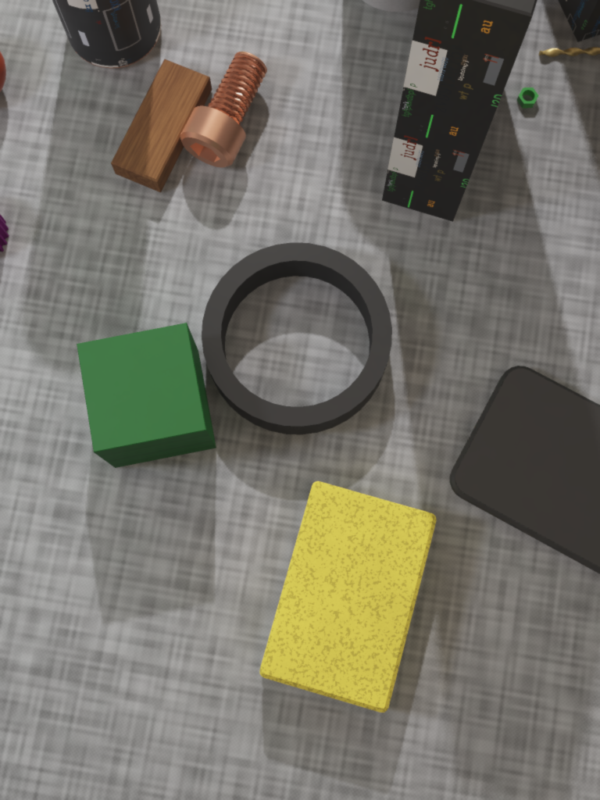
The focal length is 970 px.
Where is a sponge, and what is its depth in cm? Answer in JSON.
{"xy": [348, 597], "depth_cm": 45.8}
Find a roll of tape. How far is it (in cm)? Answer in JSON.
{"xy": [287, 266], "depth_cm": 50.3}
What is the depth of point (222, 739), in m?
0.471
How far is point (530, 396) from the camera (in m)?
0.496
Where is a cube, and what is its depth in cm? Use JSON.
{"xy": [145, 396], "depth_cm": 45.2}
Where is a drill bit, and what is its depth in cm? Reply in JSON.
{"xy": [570, 51], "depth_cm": 54.2}
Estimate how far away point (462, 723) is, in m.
0.471
